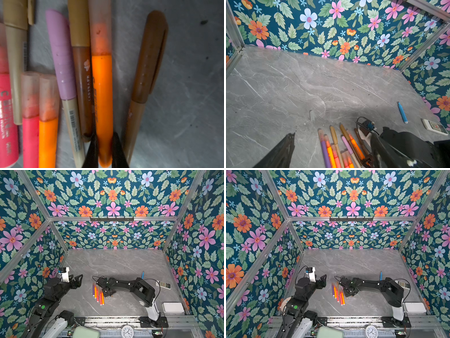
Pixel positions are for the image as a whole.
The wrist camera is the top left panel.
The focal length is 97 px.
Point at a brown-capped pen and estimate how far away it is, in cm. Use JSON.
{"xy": [148, 67], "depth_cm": 6.8}
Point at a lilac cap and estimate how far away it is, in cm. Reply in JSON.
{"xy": [61, 56], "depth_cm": 7.0}
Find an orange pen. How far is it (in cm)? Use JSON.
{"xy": [101, 89], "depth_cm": 7.0}
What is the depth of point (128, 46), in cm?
7.5
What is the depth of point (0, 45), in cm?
7.3
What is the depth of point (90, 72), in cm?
7.8
